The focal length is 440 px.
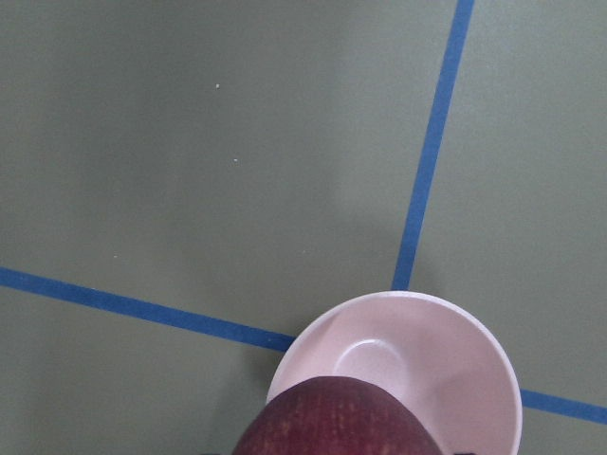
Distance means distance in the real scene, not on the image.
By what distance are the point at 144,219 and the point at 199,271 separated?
0.043 meters

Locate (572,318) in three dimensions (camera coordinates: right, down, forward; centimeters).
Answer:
(16.2, 5.4, 26.5)

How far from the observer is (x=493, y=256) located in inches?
10.32

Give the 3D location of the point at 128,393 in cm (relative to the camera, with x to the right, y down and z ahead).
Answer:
(-9.9, 9.3, 24.9)

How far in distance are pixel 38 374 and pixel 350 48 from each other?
0.258m

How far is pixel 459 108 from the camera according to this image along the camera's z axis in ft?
0.856

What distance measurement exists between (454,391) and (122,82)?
249 mm

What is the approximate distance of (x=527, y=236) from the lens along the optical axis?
0.264 metres

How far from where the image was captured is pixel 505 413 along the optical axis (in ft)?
0.686

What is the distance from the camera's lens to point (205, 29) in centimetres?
25.3

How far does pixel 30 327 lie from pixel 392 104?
0.795ft

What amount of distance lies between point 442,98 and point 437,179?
48 millimetres

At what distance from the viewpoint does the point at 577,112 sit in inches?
10.47

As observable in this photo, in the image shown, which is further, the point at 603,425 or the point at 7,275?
the point at 603,425

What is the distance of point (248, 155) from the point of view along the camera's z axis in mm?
254

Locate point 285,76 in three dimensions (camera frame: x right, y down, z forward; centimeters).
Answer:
(-1.0, -8.9, 25.5)

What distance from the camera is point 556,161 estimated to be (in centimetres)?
26.5

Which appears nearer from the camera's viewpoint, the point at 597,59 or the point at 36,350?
the point at 36,350

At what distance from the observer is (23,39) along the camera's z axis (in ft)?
0.812
